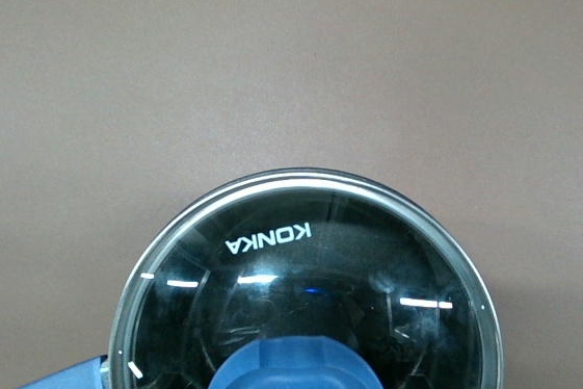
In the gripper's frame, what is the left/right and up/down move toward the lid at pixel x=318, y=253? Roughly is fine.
right 10 millimeters and up 54 millimeters
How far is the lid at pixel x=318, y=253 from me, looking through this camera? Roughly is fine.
roughly 163 millimeters
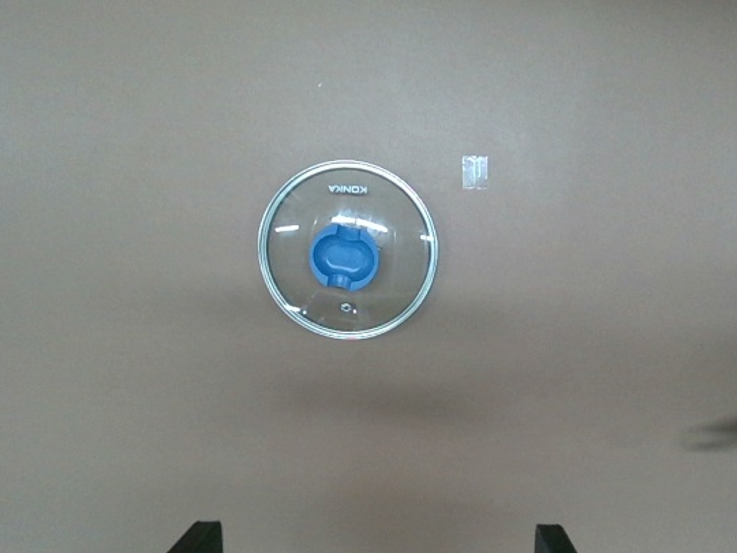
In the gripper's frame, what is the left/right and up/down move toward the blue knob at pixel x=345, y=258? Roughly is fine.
left 51 millimeters and up 101 millimeters
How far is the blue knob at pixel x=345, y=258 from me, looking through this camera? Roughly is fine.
roughly 467 millimeters
